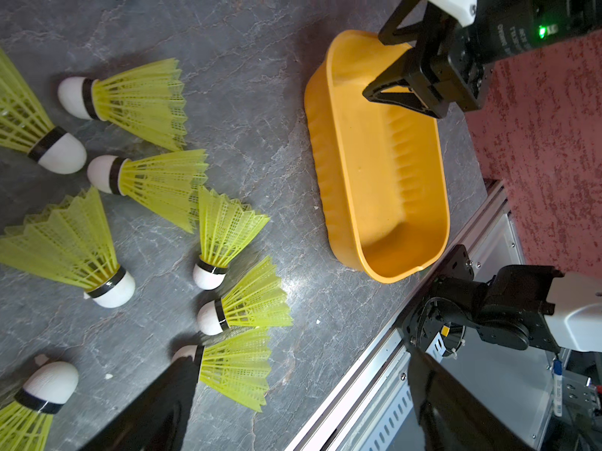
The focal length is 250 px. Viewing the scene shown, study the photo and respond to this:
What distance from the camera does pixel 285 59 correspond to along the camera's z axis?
28.5cm

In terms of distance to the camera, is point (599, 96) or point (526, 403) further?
point (526, 403)

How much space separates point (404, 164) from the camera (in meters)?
0.359

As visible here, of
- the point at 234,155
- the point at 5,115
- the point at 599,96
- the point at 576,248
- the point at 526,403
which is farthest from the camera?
the point at 526,403

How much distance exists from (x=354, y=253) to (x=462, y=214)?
12.93 inches

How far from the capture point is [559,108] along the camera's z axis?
429 millimetres

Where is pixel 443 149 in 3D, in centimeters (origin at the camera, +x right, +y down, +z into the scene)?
(24.9, -12.4, 44.0)

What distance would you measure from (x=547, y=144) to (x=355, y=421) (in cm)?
55.5

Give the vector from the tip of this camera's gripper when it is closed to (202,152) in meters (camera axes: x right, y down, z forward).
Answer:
(-0.079, -0.104, 0.107)

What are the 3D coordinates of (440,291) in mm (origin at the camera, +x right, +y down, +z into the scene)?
(210, 93, 382)

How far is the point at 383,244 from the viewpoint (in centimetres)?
34.9

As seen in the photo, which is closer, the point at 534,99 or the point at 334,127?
the point at 334,127

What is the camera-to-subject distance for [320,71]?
246mm

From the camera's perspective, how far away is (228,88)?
0.824 ft

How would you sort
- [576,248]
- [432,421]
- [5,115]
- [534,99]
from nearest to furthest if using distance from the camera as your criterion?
[432,421] → [5,115] → [534,99] → [576,248]

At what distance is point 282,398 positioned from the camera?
27.4 centimetres

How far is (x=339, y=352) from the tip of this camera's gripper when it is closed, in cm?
24.3

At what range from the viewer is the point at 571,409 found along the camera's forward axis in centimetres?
67.2

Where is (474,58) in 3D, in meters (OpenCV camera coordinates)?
(0.131, -0.118, 0.189)

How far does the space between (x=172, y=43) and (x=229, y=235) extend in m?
0.171

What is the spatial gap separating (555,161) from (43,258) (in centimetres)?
71.5

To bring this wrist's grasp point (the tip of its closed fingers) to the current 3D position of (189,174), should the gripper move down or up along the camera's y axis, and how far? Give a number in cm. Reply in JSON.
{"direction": "up", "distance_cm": 8.4}

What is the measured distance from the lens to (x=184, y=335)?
0.227 m

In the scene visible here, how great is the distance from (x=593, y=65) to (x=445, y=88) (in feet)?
1.318

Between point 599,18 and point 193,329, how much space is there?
0.342 m

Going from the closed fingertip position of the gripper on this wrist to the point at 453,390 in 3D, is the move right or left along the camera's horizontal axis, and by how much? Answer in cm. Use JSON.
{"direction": "right", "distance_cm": 4.3}

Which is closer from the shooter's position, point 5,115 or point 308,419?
point 5,115
